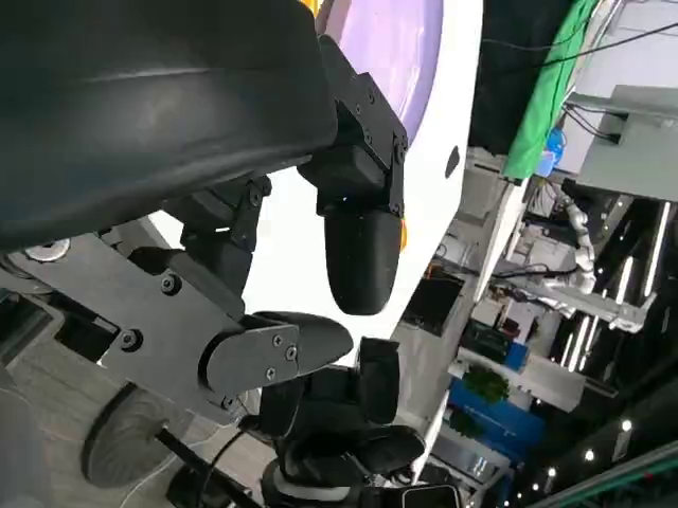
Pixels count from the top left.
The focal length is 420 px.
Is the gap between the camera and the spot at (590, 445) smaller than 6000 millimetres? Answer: Yes.
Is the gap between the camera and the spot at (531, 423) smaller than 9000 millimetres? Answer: Yes.
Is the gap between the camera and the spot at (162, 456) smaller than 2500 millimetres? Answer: Yes.
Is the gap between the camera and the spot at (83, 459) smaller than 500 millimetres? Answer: No.
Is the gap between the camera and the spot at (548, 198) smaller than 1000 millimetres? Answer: No.
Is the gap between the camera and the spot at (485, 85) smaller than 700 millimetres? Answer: No.
